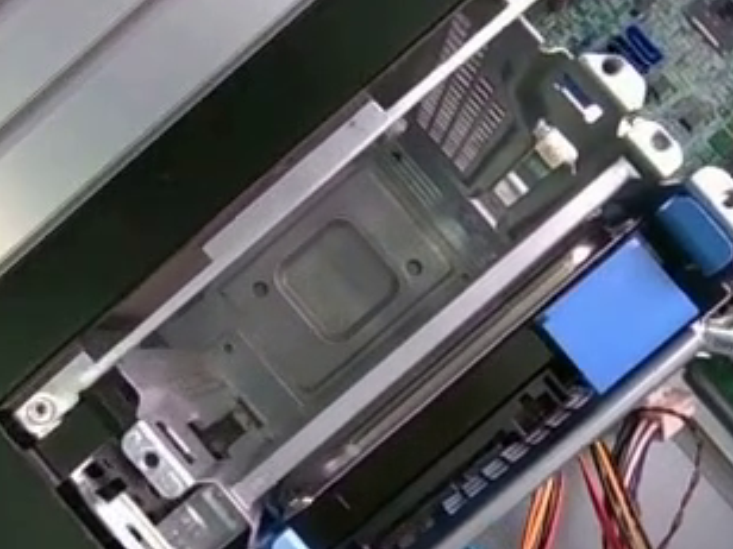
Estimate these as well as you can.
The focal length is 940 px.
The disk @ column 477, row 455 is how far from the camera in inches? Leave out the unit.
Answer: 7.8
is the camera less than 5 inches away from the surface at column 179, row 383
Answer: no
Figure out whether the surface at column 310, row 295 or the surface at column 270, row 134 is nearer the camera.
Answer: surface at column 270, row 134
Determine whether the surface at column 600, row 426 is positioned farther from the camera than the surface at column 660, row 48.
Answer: no
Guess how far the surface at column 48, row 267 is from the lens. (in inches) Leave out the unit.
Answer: 7.0
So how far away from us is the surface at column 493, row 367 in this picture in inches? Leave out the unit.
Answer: 7.9
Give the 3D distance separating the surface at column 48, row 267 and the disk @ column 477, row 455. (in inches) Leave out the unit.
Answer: 3.8
